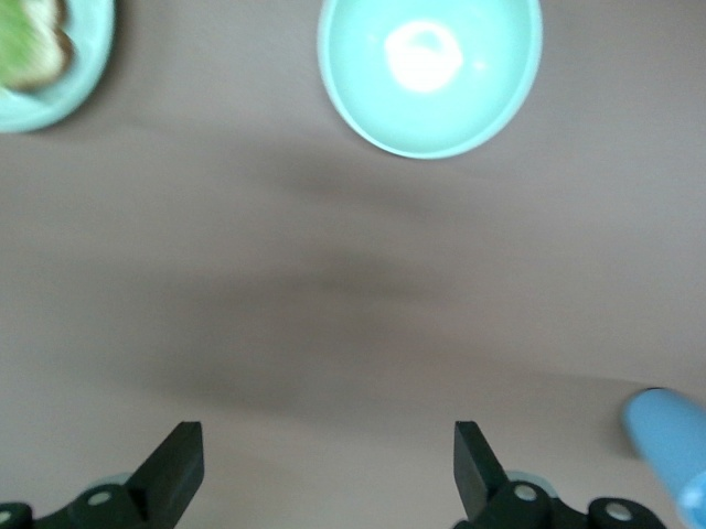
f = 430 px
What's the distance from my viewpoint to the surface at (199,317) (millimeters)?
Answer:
399 mm.
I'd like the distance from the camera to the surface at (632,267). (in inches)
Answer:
14.6 in.
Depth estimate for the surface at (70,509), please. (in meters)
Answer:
0.100 m.
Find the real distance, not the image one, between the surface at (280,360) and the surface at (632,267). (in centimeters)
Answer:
33.0 cm.
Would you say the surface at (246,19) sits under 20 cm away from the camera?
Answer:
Nope.
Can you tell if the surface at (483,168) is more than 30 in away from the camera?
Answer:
Nope.
